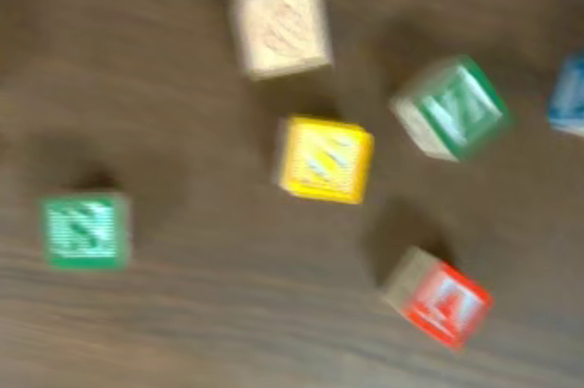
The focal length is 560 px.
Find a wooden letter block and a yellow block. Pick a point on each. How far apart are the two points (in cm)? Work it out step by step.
Wooden letter block: pixel (440, 300), depth ≈ 24.7 cm
Yellow block: pixel (327, 147), depth ≈ 23.1 cm
Difference in the image plane ≈ 8.5 cm
Depth difference = 24.7 - 23.1 = 1.6 cm
Total distance = sqrt(difference in the image plane^2 + depth difference^2) = sqrt(8.5^2 + 1.6^2) = 8.6 cm
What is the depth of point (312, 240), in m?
0.27
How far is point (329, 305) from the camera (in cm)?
27.7
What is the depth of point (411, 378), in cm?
28.7
